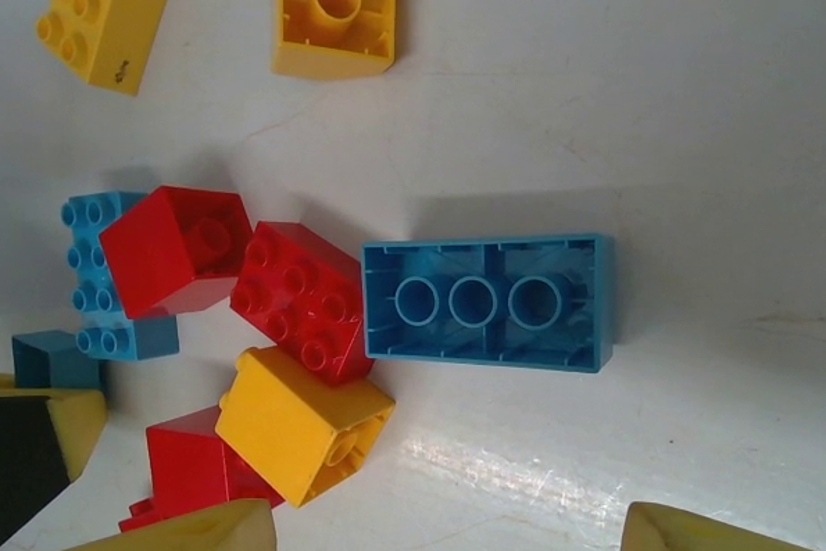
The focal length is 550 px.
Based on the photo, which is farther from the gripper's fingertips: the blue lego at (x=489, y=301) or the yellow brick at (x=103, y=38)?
The yellow brick
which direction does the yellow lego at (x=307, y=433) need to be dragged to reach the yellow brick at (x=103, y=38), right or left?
Left
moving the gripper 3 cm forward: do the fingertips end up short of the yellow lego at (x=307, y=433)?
Yes
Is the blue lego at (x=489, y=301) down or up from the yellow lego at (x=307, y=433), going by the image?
Up
